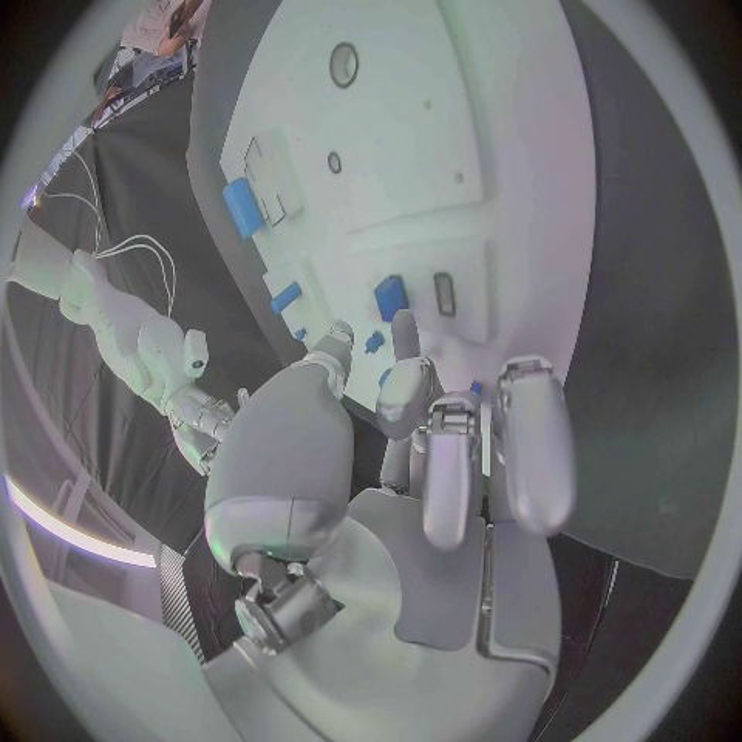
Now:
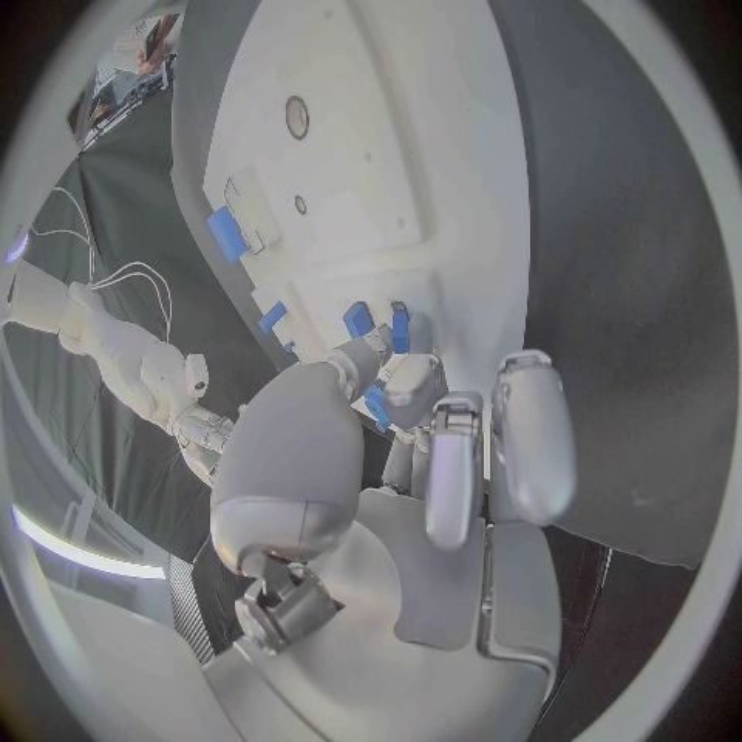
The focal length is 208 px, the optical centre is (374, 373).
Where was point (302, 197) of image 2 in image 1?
[338, 153]
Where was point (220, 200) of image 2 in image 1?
[238, 169]
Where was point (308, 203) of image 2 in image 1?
[344, 160]
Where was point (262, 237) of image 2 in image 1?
[284, 203]
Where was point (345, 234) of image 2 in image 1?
[387, 193]
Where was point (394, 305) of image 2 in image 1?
[438, 277]
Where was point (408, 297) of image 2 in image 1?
[455, 268]
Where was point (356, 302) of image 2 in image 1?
[388, 276]
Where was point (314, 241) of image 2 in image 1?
[346, 205]
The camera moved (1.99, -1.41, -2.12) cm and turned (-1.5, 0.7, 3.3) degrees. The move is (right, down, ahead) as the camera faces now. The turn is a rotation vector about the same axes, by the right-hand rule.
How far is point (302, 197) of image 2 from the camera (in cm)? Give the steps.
Match in image 1: (338, 153)
Lens distortion: too large to triangulate
Depth ≈ 12.3 cm
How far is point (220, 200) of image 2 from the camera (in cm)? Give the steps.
Match in image 1: (238, 169)
Lens distortion: too large to triangulate
Depth ≈ 21.0 cm
